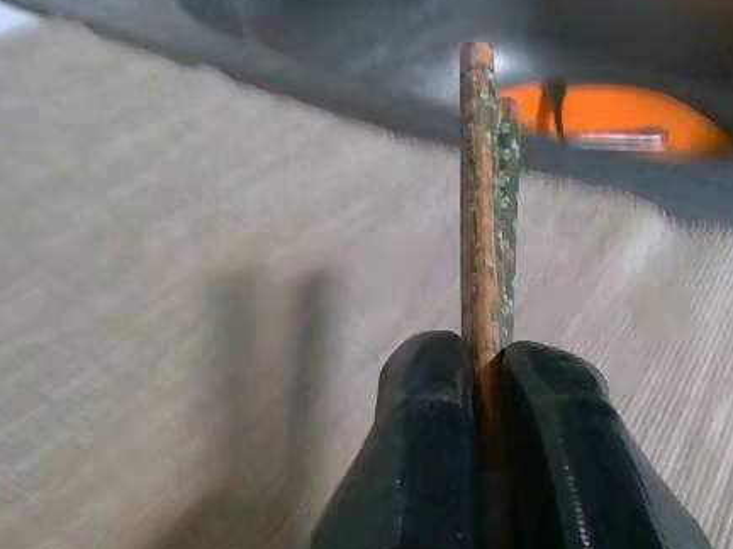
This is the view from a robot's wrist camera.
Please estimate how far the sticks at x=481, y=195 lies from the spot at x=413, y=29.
approx. 0.517 m

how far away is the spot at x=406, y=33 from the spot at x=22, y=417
approx. 0.511 m

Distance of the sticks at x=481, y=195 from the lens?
approx. 0.118 m

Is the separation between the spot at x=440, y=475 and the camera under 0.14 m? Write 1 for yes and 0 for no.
1

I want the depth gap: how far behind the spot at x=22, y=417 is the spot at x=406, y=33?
approx. 0.440 m

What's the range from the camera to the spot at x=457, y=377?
approx. 0.081 m

